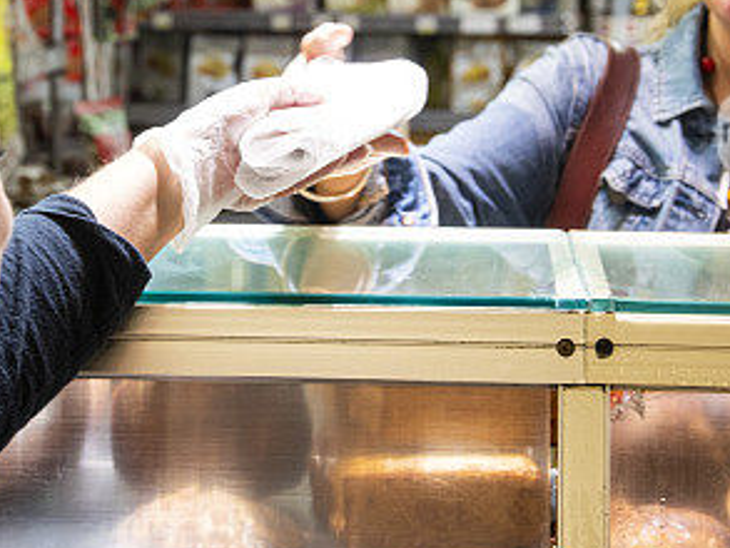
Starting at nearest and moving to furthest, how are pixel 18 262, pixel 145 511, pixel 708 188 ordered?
pixel 18 262
pixel 145 511
pixel 708 188

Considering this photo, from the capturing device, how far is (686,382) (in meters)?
1.27

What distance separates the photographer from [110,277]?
4.06 ft

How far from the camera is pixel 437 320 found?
4.15 feet

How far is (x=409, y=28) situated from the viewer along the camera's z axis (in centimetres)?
696

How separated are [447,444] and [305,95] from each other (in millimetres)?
364

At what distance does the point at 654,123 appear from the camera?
7.28ft

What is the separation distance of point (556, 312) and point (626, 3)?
5.87 m

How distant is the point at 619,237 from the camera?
1.54 meters

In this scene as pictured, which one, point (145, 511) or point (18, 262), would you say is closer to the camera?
point (18, 262)

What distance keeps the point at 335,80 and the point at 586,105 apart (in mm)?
736

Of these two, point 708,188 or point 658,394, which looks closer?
point 658,394

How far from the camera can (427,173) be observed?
2069 mm

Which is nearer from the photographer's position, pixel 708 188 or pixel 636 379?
pixel 636 379

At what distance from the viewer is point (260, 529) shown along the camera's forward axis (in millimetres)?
1400

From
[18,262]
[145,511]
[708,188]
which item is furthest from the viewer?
[708,188]

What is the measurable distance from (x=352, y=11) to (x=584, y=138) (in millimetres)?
4967

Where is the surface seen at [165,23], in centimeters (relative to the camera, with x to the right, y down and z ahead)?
(-84, -106, 705)

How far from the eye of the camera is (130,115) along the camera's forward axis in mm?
7270

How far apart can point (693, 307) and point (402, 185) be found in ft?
2.34

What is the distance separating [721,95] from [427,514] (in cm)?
103

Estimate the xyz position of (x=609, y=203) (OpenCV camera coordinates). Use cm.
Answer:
(32, -9, 222)

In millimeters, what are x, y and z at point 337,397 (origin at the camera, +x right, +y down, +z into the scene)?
(-23, 98, 1369)
